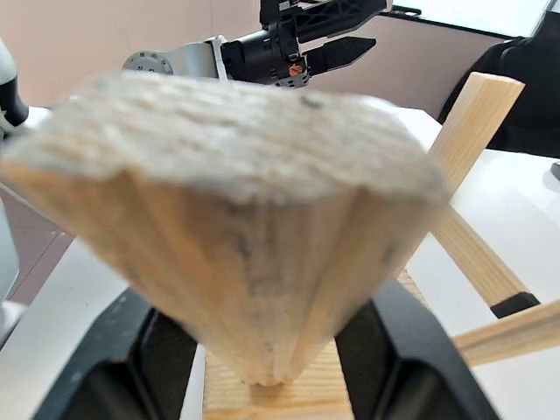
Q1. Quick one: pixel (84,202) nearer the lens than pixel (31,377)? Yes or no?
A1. Yes

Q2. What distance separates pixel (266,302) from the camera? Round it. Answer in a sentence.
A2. The distance between the lens and pixel (266,302) is 2 inches.

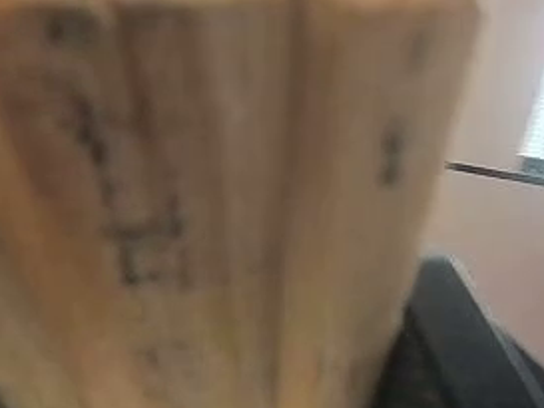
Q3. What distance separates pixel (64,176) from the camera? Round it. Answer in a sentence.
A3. The distance between the lens and pixel (64,176) is 2 inches.

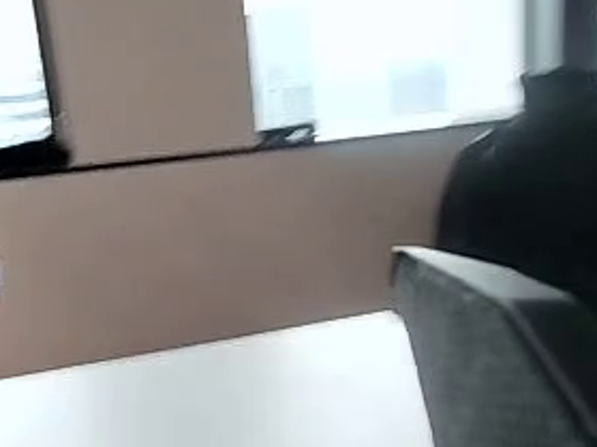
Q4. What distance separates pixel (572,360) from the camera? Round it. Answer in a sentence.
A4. The distance between the lens and pixel (572,360) is 3 inches.

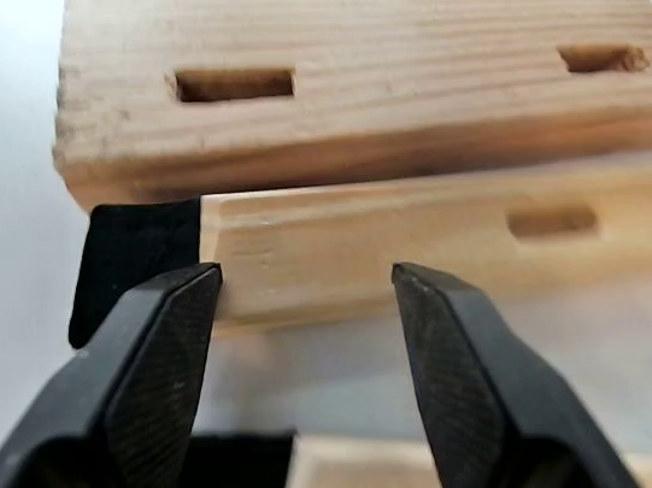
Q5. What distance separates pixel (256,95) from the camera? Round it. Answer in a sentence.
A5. The distance between the lens and pixel (256,95) is 5 inches.

